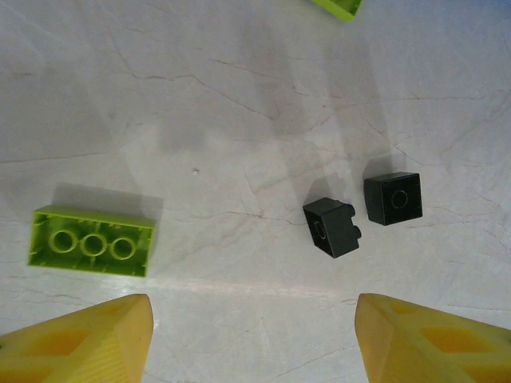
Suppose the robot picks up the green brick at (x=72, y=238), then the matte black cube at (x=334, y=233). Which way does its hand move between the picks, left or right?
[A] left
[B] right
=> B
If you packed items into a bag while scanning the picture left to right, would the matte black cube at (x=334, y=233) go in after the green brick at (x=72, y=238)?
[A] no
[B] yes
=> B
